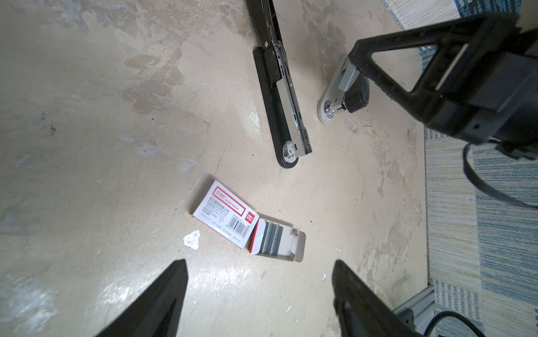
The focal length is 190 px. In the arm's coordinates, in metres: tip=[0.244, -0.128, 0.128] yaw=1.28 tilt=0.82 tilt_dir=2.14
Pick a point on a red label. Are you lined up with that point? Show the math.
Red label: pixel (219, 193)
Spot straight below the gripper: (189, 230)
Error right in the picture ~ 0.025 m
Error up in the picture ~ 0.034 m
Picture right, in the arm's axes = (cos(yaw), sin(yaw)) = (cos(1.28), sin(1.28)) = (0.287, 0.958)
Picture up, in the arm's axes = (-sin(yaw), cos(yaw)) = (-0.958, 0.287)
Move = error right * picture right + error up * picture up = 0.025 * (0.287, 0.958) + 0.034 * (-0.958, 0.287) = (-0.025, 0.034) m
Goal = tip + move = (0.244, -0.128) + (-0.025, 0.034) = (0.219, -0.094) m
Distance to move = sqrt((-0.025)**2 + 0.034**2) = 0.042 m
Lined up (within 0.02 m)? 0.042 >= 0.02, so no
